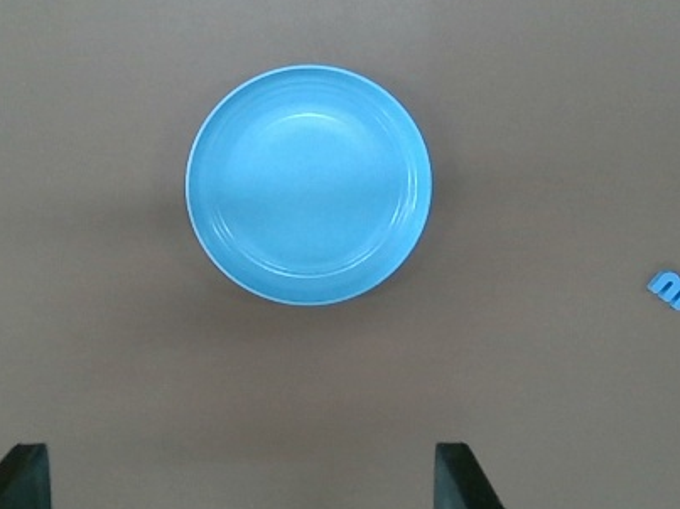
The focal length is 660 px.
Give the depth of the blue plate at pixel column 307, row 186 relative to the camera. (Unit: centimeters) approx. 54.0 cm
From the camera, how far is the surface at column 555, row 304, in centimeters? approx. 59.4 cm
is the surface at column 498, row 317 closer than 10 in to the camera nope
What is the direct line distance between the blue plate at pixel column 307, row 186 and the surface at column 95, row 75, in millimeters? approx. 194 mm
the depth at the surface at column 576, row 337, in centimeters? approx. 60.5 cm
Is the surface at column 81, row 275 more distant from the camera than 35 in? nope
